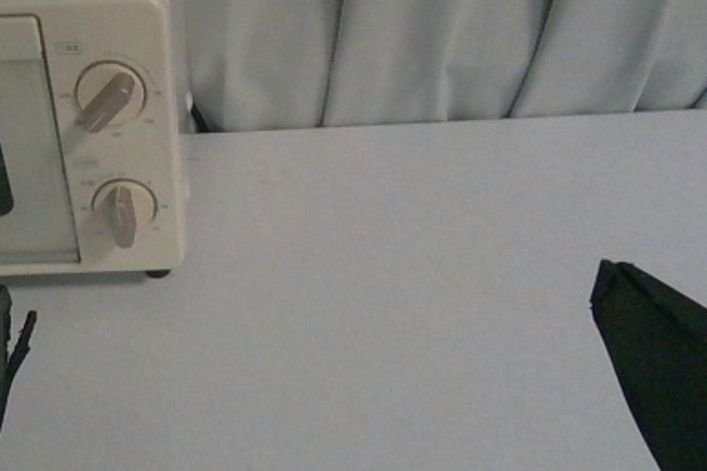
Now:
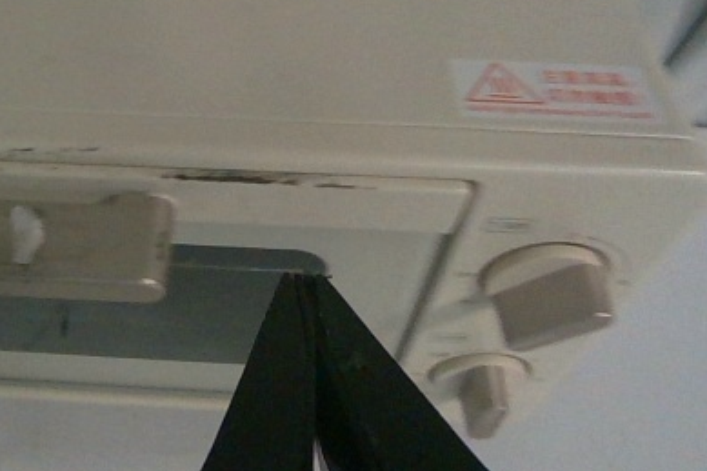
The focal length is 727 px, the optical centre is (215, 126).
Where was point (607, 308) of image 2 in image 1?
[129, 89]
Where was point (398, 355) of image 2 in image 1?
[67, 193]
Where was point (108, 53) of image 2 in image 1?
out of view
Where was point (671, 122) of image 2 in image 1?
out of view
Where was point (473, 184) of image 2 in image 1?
[35, 17]
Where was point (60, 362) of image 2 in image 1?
out of view
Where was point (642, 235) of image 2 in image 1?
[146, 50]
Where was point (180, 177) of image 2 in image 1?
out of view
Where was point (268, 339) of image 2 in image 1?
on the gripper
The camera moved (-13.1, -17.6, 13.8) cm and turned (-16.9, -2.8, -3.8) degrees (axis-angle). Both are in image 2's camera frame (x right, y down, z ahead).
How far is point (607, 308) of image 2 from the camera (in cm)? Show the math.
Same point in image 1: (129, 89)
Lens distortion: small
Without the rotation = (129, 89) rotated by (16.9, 2.8, 3.8) degrees = (171, -140)
Shift in y = -140 − 308 = -448 px
Pixels from centre = -140 − 126 = -266 px
Depth = (focal length × move down − pixels from centre × move ahead) / shift = (727 × (-17.6) − (-266) × 13.8) / (-448) = (-12795.2 − (-3670.8)) / (-448) = -9124.4 / (-448) = 20.4 cm
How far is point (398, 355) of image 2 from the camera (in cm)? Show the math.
Same point in image 1: (67, 193)
Lens distortion: small
Without the rotation = (67, 193) rotated by (16.9, 2.8, 3.8) degrees = (105, -32)
Shift in y = -32 − 355 = -387 px
Pixels from centre = -32 − 126 = -158 px
Depth = (focal length × move down − pixels from centre × move ahead) / shift = (727 × (-17.6) − (-158) × 13.8) / (-387) = (-12795.2 − (-2180.4)) / (-387) = -10614.8 / (-387) = 27.4 cm
